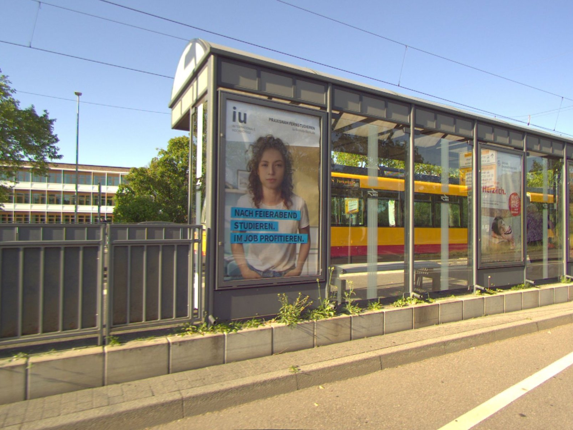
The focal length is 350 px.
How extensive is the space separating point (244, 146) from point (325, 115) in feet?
3.47

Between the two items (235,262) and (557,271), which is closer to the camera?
(235,262)

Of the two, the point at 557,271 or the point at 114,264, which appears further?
the point at 557,271

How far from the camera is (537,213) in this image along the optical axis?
768cm

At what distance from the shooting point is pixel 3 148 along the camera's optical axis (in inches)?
798

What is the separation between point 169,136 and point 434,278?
31.4 m

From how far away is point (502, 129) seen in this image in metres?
5.89

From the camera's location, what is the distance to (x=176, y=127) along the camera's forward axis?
4.85m

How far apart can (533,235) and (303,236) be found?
20.6 feet

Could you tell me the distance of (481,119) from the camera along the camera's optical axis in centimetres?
560

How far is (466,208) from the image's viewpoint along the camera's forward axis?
5432mm

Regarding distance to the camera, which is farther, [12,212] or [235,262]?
[12,212]

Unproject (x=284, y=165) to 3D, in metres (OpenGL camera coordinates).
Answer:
(-0.02, 0.52, -3.83)

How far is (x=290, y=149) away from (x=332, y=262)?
157 centimetres

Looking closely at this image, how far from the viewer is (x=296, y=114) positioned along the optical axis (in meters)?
3.83

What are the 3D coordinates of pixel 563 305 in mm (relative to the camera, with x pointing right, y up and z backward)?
(4525, -1426, -5884)

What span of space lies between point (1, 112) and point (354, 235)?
22094mm

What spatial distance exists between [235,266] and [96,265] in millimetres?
1223

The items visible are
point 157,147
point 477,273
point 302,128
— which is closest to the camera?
point 302,128

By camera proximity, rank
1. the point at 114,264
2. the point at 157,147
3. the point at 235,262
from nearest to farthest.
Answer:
the point at 114,264 → the point at 235,262 → the point at 157,147

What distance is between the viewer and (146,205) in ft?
92.6

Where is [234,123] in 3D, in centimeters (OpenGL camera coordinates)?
(-51, 87, -347)

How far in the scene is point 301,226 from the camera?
12.7ft
